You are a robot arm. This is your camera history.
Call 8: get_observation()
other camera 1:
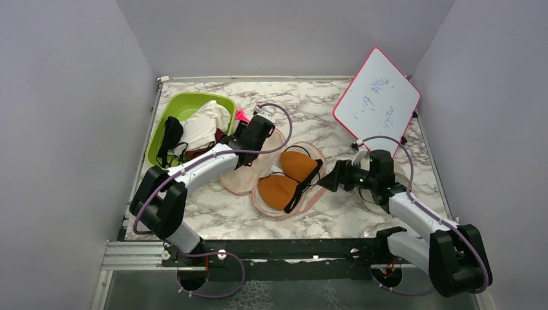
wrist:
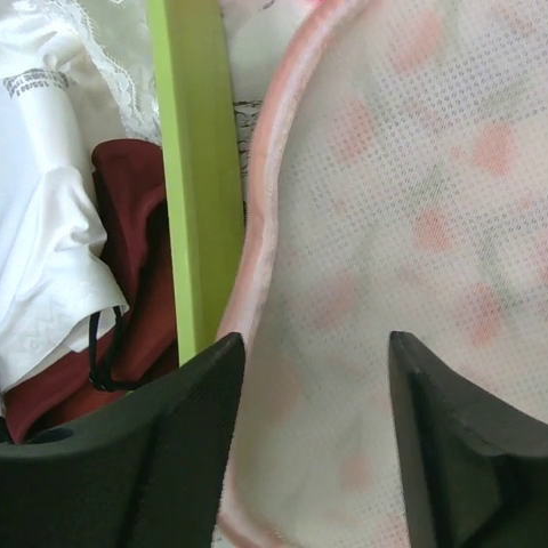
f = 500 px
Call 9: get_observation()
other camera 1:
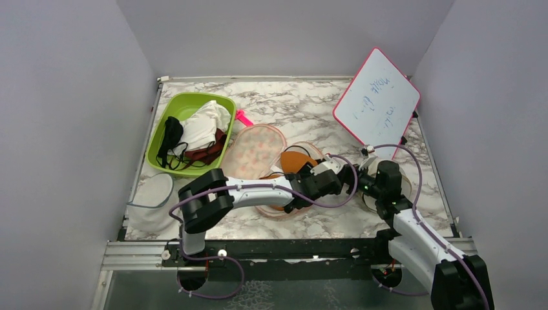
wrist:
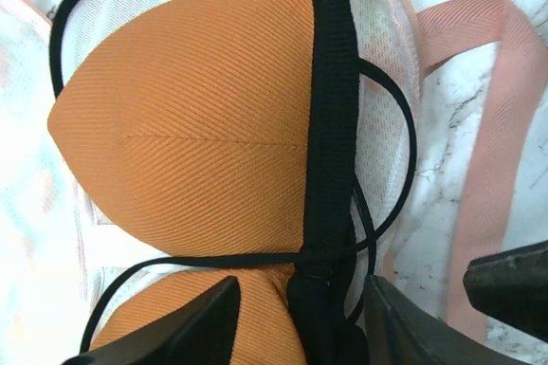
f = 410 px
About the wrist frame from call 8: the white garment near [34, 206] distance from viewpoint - 21.6 cm
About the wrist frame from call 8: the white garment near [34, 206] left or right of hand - left
